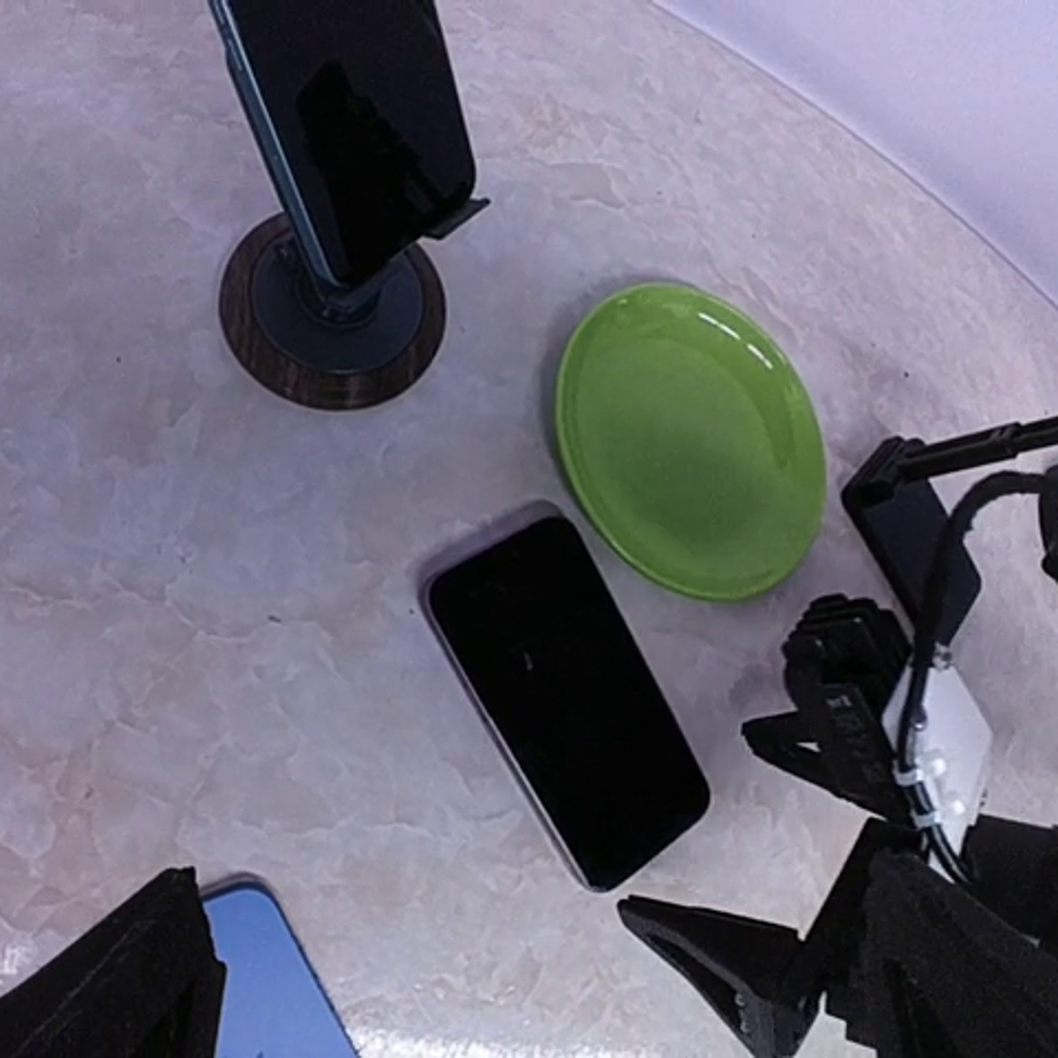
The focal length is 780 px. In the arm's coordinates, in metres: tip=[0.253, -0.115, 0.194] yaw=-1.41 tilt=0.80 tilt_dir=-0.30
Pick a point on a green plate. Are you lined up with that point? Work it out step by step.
Green plate: at (688, 441)
Where the gripper would land, going straight down: (314, 793)
Error right in the image ~ 0.164 m
Error up in the image ~ 0.150 m
Image right, in the arm's axes = (cos(yaw), sin(yaw)) = (cos(-1.41), sin(-1.41)) = (0.160, -0.987)
Image up, in the arm's axes = (-sin(yaw), cos(yaw)) = (0.987, 0.160)
Move = error right * image right + error up * image up = 0.164 * (0.160, -0.987) + 0.150 * (0.987, 0.160) = (0.174, -0.138) m
Target = tip + move = (0.253, -0.115) + (0.174, -0.138) = (0.427, -0.253) m
Distance to move = sqrt(0.174**2 + (-0.138)**2) = 0.222 m
Lined up (within 0.02 m)? 0.222 >= 0.02, so no
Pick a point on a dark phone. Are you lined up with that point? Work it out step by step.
Dark phone: at (351, 133)
Where the gripper would land, going straight down: (314, 793)
Error right in the image ~ -0.017 m (measured in the arm's xy plane; from this camera angle, the point appears right of the landing spot)
Error up in the image ~ 0.188 m
Image right, in the arm's axes = (cos(yaw), sin(yaw)) = (cos(-1.41), sin(-1.41)) = (0.160, -0.987)
Image up, in the arm's axes = (-sin(yaw), cos(yaw)) = (0.987, 0.160)
Move = error right * image right + error up * image up = -0.017 * (0.160, -0.987) + 0.188 * (0.987, 0.160) = (0.183, 0.047) m
Target = tip + move = (0.253, -0.115) + (0.183, 0.047) = (0.436, -0.068) m
Distance to move = sqrt(0.183**2 + 0.047**2) = 0.189 m
Lined up (within 0.02 m)? 0.189 >= 0.02, so no
